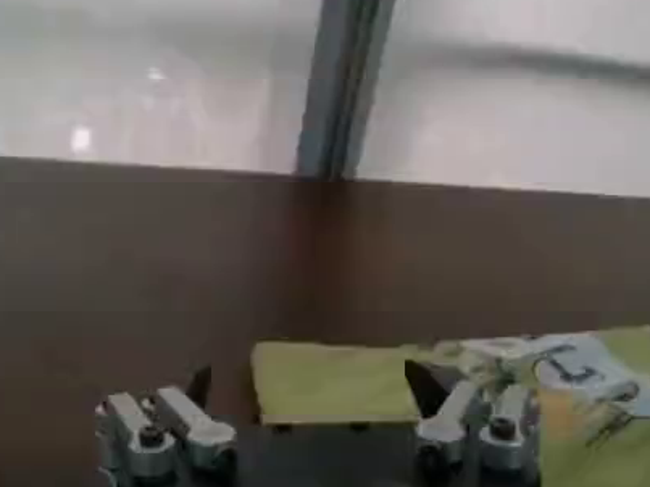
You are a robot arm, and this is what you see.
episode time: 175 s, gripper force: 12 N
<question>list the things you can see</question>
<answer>Gripper fingers, a yellow-green printed cloth, a brown tabletop, pale glossy panels and a grey metal post.</answer>
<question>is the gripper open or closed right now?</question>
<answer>It's open, with its two fingers spread apart.</answer>
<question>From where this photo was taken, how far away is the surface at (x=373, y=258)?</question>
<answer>about 48.4 cm</answer>
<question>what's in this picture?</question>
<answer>A wrist camera view of a two-fingered gripper over a brown surface, with a yellow-green printed cloth near its fingers and pale panels behind.</answer>
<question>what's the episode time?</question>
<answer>175 s</answer>
